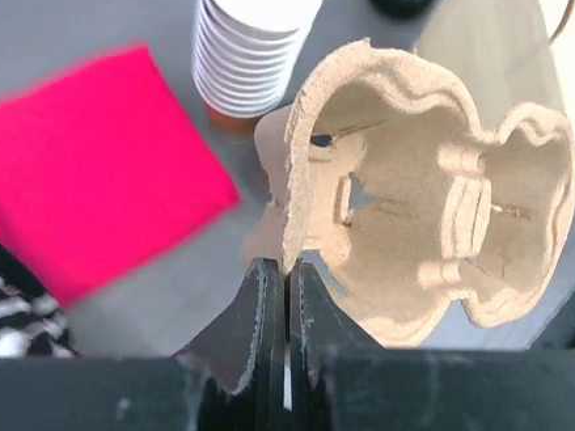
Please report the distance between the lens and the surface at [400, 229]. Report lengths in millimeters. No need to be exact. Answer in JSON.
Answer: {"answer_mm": 203}
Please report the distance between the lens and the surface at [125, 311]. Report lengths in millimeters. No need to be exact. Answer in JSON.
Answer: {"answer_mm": 503}
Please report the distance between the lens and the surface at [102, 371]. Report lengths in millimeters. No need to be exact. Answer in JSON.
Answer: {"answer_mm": 34}
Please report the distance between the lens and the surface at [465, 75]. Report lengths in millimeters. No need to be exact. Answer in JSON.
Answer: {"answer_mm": 431}
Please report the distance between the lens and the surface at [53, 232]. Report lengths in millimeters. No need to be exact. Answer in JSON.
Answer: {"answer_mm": 492}
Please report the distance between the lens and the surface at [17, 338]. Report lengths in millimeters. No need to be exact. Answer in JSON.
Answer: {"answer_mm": 366}
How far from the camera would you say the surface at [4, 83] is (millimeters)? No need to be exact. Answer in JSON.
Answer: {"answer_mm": 554}
